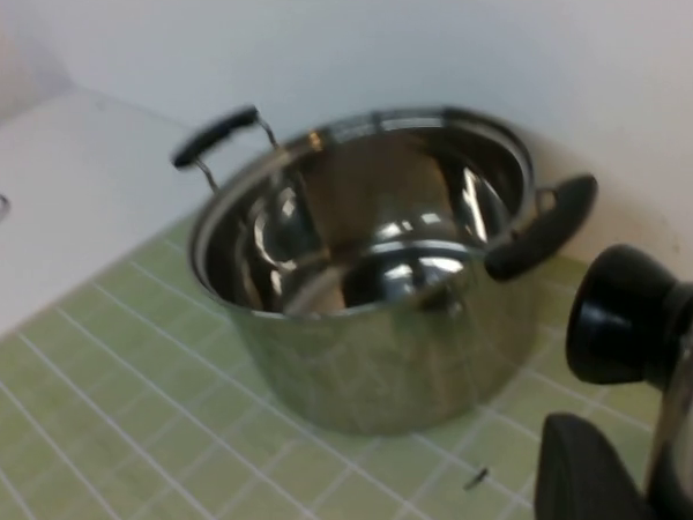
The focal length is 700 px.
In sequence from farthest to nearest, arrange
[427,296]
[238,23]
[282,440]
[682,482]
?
[238,23], [282,440], [427,296], [682,482]

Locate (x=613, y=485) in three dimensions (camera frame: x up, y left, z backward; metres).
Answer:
(-0.029, -0.034, -0.090)

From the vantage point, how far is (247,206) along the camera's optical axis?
21.02 inches

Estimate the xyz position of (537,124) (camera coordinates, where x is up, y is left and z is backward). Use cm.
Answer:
(9.4, -13.2, -48.9)

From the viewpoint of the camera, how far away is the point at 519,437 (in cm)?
41.1

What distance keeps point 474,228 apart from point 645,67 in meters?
0.164

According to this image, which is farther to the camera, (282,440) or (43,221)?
(43,221)

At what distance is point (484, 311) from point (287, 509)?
163mm

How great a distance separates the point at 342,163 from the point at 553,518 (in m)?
0.464

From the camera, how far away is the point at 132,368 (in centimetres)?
54.3

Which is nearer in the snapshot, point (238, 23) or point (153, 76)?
point (238, 23)

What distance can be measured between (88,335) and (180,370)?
11.5 centimetres

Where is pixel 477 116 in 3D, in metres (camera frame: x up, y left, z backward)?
(0.099, -0.090, -0.484)

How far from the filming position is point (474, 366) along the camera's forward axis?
42.7 centimetres

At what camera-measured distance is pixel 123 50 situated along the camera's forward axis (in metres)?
0.886

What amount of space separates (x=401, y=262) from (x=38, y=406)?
30.1 cm

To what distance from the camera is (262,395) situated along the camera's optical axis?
1.611 feet

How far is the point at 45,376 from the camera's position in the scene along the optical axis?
1.851 ft

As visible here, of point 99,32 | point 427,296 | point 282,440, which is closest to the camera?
point 427,296

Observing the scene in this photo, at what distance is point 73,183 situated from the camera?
83.6cm

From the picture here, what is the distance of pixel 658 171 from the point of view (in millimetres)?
444

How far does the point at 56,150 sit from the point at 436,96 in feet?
1.936

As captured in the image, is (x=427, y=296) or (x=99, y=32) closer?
(x=427, y=296)
